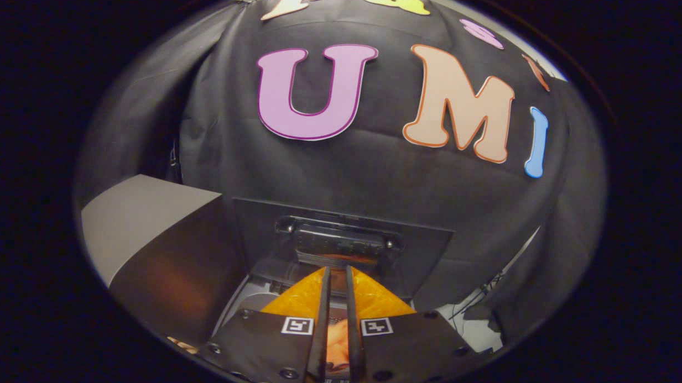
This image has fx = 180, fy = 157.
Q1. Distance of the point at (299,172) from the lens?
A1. Approximately 46 cm.

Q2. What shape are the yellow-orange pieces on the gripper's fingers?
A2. They look like triangles.

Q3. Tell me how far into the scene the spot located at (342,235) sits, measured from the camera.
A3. Approximately 24 cm.

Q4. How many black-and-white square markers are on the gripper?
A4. There are two square markers on the gripper.

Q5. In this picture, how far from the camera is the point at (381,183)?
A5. Approximately 42 cm.

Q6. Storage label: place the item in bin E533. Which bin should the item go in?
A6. Bin E533.

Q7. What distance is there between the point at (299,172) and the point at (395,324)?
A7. Approximately 44 cm.

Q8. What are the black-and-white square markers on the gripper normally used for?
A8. They are normally used to let a camera track the position of the parts they are attached to.

